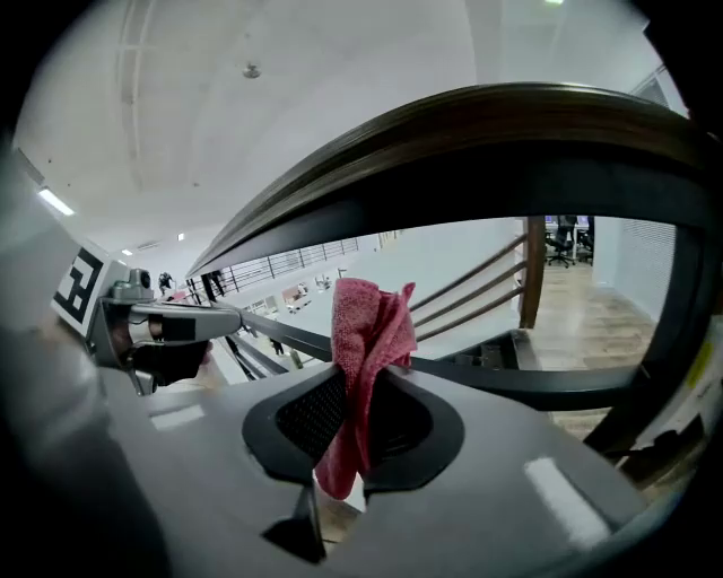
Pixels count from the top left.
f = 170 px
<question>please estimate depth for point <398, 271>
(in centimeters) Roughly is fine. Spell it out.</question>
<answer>one hundred fifty-nine centimetres</answer>
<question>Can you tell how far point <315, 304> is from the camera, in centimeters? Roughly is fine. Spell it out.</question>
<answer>two hundred forty-nine centimetres</answer>
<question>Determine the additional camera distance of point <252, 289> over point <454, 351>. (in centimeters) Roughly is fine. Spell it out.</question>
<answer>two hundred fifty-eight centimetres</answer>
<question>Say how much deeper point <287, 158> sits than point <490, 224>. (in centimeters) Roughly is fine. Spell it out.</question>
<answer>two hundred thirty-three centimetres</answer>
